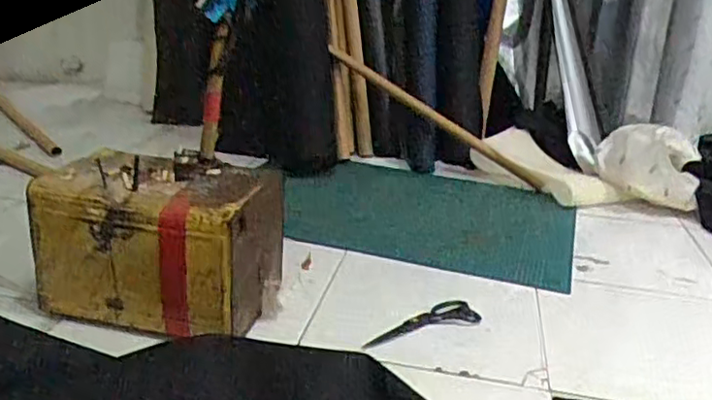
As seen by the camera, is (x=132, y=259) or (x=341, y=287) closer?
(x=132, y=259)

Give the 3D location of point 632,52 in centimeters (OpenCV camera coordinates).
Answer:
(100.2, -53.2, 232.3)

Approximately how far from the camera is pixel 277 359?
2.926 ft

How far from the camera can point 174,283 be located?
0.951 meters

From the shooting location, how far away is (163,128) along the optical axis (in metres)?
2.136

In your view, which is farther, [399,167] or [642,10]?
[642,10]

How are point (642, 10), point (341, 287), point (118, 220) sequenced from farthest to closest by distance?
point (642, 10), point (341, 287), point (118, 220)

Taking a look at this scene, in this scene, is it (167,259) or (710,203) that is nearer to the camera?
(167,259)

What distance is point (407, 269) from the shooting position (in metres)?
1.288

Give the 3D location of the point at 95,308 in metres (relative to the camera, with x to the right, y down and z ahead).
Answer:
(-0.401, 0.167, 0.990)

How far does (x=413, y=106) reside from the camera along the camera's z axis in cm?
176.2

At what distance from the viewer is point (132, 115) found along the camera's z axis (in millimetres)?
2151

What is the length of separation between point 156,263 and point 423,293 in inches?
20.47

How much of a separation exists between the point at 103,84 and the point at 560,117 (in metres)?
1.741

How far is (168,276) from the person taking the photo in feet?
3.113

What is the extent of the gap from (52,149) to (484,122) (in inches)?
60.86

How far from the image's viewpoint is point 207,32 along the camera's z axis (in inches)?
40.53

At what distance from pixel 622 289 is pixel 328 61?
906 millimetres

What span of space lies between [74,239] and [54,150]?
0.868m

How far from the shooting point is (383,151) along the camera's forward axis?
6.435 ft

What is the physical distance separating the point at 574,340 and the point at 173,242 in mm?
809

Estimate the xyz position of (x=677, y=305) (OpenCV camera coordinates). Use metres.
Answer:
(0.634, 0.207, 1.265)

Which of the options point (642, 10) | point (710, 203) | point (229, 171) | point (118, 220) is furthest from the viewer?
point (642, 10)
